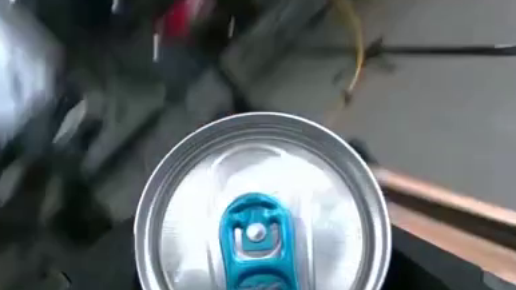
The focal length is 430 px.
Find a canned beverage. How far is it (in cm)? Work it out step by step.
Position in the image: (262, 226)
Endpoints: (137, 241), (389, 241)
Apparent span = 389 − 137 = 252 px
Physical span ≈ 5.0 cm
Distance = focal length × physical span / apparent span = 430 × 5.0 / 252 = 8.5 cm
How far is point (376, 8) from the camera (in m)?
2.993
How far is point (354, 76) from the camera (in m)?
2.550
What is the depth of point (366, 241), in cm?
8.6
